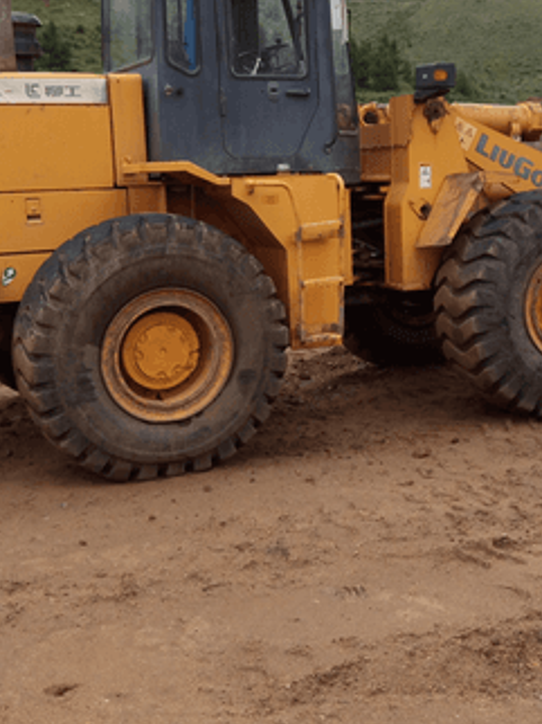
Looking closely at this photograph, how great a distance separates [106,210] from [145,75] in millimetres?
784

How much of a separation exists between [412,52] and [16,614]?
68.1 meters

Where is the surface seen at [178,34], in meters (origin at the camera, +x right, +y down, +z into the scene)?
(-0.50, -1.77, 5.54)

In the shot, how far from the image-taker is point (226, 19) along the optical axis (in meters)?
5.60

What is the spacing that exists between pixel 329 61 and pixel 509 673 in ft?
12.4

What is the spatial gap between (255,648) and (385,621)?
1.58 ft

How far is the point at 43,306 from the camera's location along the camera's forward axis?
5.10 meters

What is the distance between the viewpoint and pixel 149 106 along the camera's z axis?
18.6 feet

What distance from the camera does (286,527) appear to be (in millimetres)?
4672

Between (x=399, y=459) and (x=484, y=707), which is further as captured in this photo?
(x=399, y=459)

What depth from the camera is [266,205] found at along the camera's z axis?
5788mm

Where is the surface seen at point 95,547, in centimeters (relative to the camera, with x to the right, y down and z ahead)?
(-74, 78, 458)

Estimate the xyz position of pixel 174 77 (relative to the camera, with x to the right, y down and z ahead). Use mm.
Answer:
(-525, -1540, 5554)

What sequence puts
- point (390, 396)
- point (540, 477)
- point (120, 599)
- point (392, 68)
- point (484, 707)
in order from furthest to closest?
1. point (392, 68)
2. point (390, 396)
3. point (540, 477)
4. point (120, 599)
5. point (484, 707)

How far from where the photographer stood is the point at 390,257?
21.2 feet

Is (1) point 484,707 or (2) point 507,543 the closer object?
(1) point 484,707

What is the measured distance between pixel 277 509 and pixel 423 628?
1.36 metres

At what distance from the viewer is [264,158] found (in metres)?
5.82

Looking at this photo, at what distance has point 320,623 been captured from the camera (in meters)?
3.73

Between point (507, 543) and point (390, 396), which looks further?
point (390, 396)

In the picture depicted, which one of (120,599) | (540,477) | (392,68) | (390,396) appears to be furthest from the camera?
(392,68)

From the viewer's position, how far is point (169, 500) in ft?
16.8

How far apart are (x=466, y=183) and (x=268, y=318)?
169 centimetres
